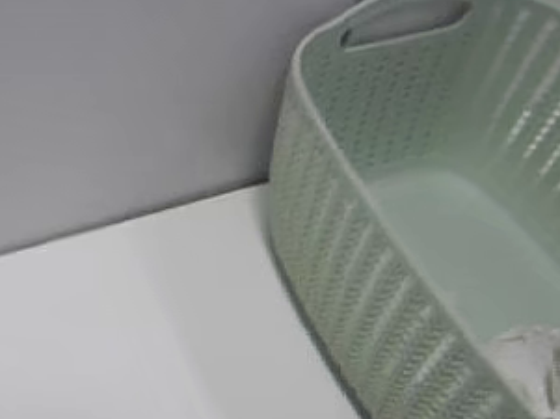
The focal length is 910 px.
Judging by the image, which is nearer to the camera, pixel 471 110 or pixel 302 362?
pixel 302 362

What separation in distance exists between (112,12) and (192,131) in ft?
0.260

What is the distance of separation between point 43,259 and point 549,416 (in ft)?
0.654

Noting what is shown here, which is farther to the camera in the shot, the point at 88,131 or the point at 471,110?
the point at 471,110

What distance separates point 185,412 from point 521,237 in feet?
0.627

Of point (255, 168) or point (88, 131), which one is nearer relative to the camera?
point (88, 131)

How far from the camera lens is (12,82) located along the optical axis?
28.8 cm

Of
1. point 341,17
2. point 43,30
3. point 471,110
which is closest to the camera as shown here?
point 43,30

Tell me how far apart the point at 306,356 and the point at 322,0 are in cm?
13.5

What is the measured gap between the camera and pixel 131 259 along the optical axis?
0.362 m

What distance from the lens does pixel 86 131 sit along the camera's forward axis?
12.78 inches

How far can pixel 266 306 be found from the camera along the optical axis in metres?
0.367

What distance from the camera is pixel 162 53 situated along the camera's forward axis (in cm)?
31.7

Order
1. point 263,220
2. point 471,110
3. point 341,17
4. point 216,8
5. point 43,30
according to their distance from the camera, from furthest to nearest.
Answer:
1. point 471,110
2. point 263,220
3. point 341,17
4. point 216,8
5. point 43,30

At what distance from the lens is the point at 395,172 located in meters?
0.438

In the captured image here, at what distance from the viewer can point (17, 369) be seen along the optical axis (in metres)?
0.317

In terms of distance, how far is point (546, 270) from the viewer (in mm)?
422

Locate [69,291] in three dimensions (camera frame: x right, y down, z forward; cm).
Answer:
(-8.0, 3.1, 34.4)

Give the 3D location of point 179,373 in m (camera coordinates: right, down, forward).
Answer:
(-0.037, 0.061, 0.335)

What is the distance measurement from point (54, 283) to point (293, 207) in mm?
95

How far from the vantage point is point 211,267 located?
0.371 m

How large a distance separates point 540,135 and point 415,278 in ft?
0.569

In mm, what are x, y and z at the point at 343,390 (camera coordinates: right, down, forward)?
(24, 69, 350)
